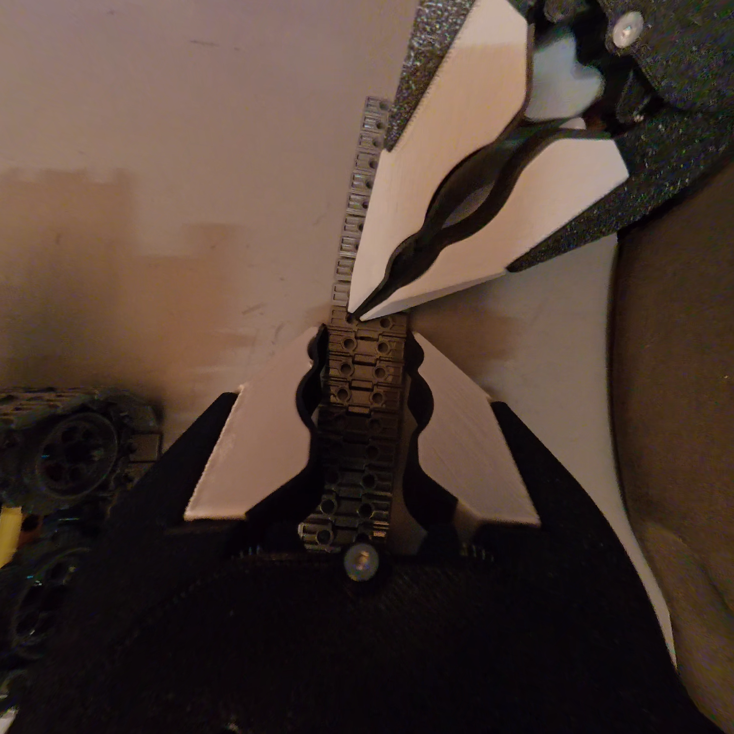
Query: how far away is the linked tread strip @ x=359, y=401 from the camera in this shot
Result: 14 centimeters.
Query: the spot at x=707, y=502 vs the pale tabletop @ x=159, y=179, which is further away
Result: The pale tabletop @ x=159, y=179.
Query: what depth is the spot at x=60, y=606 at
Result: 11 centimeters.
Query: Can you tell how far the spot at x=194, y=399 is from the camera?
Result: 14 centimeters.
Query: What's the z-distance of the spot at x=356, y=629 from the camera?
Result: 4 centimeters.
